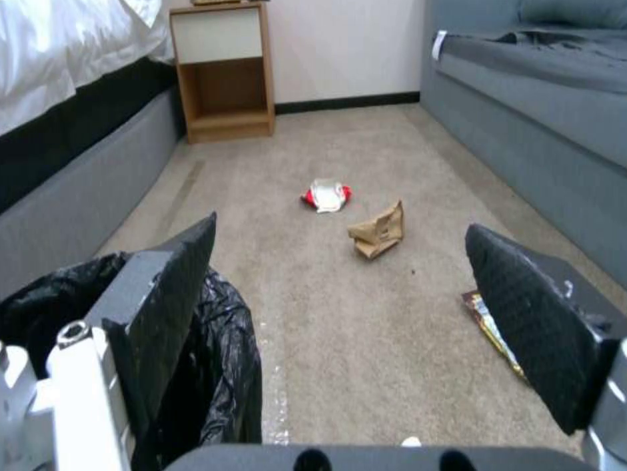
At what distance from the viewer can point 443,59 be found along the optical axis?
1.431 metres

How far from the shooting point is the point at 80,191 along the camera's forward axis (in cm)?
84.6

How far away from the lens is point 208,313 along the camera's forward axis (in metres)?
0.266

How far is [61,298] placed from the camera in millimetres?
298

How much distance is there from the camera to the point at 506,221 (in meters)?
0.898

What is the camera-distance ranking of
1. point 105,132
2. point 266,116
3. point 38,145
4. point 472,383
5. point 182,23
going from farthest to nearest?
point 266,116, point 182,23, point 105,132, point 38,145, point 472,383

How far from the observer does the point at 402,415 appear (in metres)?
0.510

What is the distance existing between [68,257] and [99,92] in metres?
0.425

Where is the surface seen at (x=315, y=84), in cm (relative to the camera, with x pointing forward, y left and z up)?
(181.9, -1.3, 63.2)

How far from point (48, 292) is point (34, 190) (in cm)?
59.2

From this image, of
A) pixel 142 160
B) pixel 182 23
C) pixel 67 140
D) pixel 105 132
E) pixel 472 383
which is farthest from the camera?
pixel 182 23

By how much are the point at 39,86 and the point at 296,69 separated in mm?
1270

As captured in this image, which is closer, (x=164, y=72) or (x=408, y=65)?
(x=164, y=72)

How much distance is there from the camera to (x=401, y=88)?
6.078ft

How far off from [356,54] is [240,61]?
2.026 ft

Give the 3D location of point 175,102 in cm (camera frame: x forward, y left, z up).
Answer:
(156.7, 66.1, 48.0)

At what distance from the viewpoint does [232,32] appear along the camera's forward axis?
4.607 ft

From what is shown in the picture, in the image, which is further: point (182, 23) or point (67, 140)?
point (182, 23)

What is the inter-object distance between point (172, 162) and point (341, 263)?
3.071 feet

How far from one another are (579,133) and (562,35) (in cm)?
36.8

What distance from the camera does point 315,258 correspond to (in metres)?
0.829

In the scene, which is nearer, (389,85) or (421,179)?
(421,179)

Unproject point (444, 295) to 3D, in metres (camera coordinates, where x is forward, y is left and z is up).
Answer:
(0.702, -0.283, -0.096)
